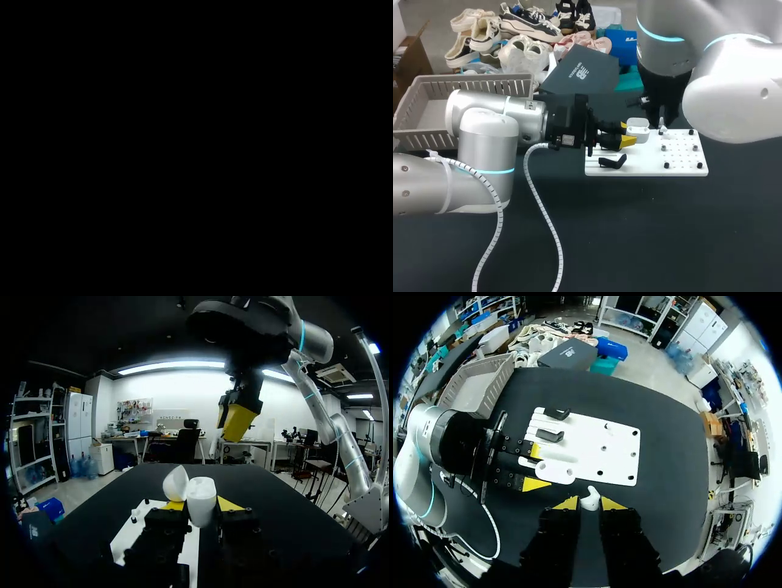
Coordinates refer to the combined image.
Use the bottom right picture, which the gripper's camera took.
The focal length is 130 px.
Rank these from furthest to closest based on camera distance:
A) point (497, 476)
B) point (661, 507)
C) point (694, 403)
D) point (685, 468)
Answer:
point (694, 403)
point (685, 468)
point (661, 507)
point (497, 476)

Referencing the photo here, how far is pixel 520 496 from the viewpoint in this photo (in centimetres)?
26.4

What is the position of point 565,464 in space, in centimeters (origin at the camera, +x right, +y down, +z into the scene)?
(-2.9, 1.9, 15.1)

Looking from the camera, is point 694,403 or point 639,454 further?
point 694,403

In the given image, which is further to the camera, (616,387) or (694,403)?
(694,403)

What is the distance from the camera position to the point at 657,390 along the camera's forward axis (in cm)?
144.6

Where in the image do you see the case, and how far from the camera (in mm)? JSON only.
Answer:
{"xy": [556, 471], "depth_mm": 146}

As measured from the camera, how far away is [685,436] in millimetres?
379

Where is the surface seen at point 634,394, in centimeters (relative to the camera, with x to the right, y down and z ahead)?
(15.2, -18.4, 38.7)

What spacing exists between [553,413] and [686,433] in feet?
1.520

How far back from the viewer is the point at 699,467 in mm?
358

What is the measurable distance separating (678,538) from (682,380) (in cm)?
251.3

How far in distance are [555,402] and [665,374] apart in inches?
84.69

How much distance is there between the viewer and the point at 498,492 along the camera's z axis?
0.256 meters

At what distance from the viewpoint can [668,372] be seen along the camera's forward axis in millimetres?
1643

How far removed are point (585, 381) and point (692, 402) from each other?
2157 mm

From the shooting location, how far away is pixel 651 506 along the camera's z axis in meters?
0.301

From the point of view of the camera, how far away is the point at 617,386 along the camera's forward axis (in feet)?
1.260

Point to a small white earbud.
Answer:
(590, 495)
